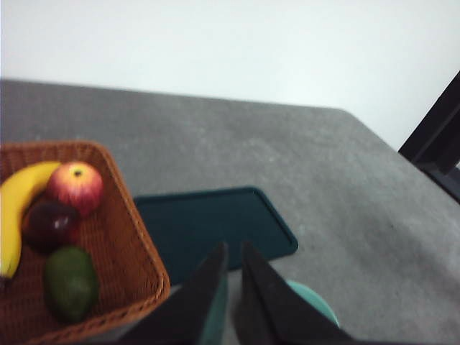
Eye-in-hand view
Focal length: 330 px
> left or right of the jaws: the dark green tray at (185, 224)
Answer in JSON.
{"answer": "left"}
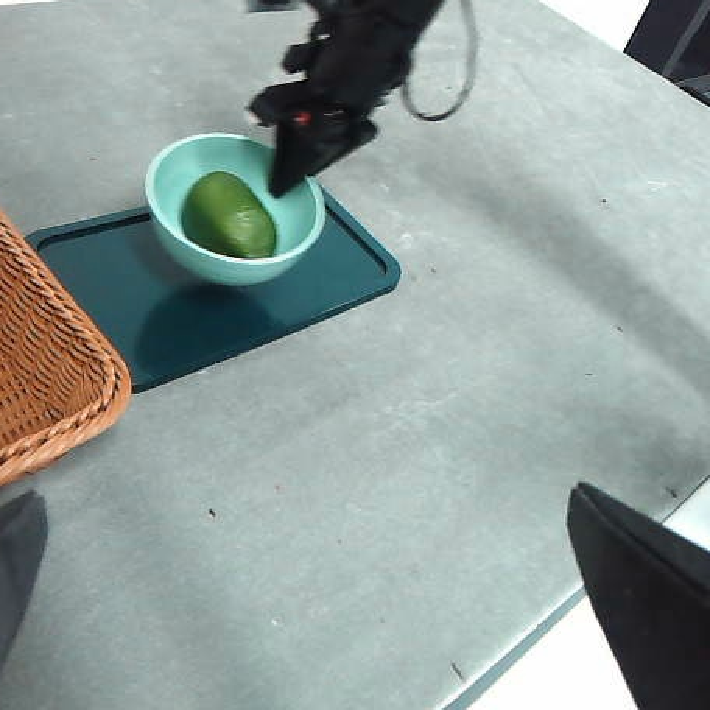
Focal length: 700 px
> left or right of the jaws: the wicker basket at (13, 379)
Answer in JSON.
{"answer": "left"}
